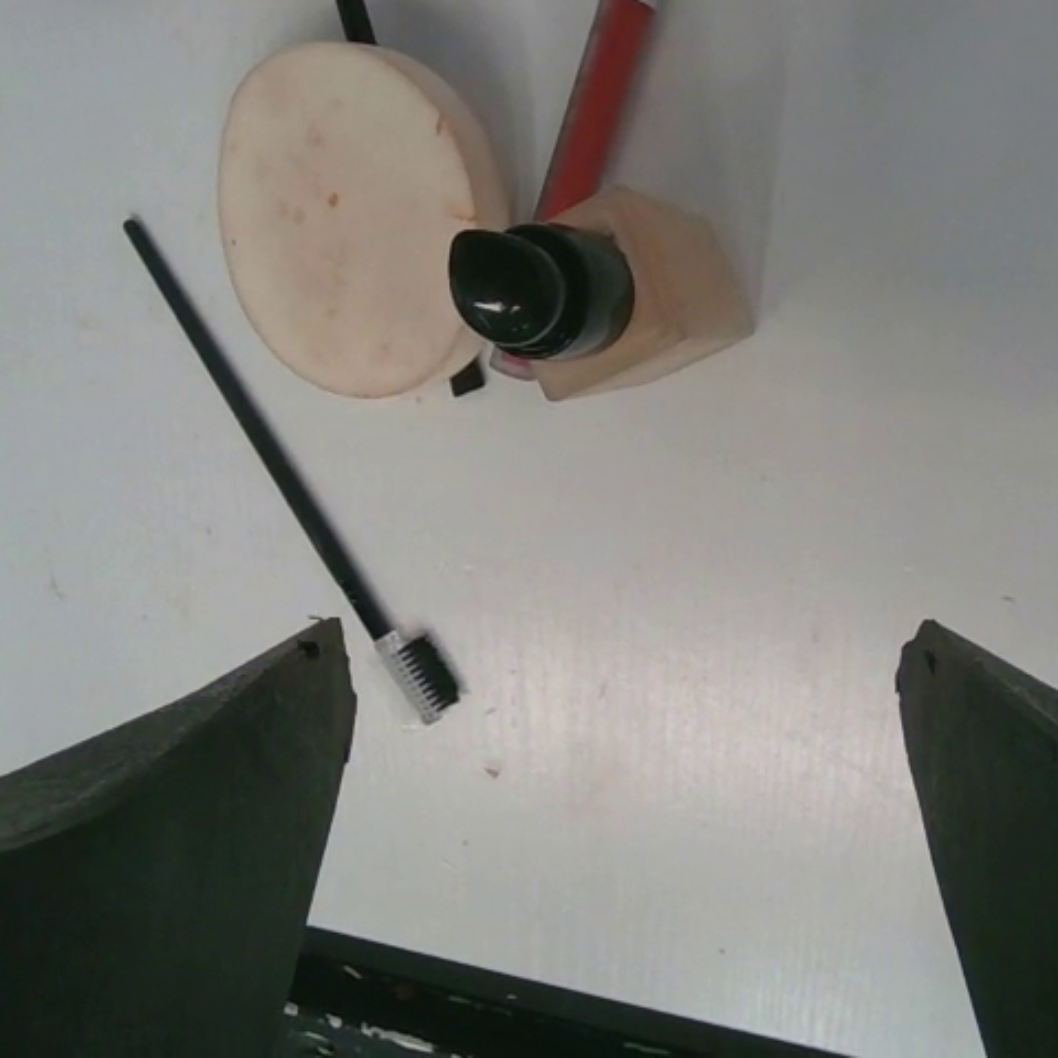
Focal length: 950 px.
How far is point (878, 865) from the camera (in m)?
0.254
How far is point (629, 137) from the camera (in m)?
0.234
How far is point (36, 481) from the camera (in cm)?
31.9
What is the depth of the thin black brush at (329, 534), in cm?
28.6
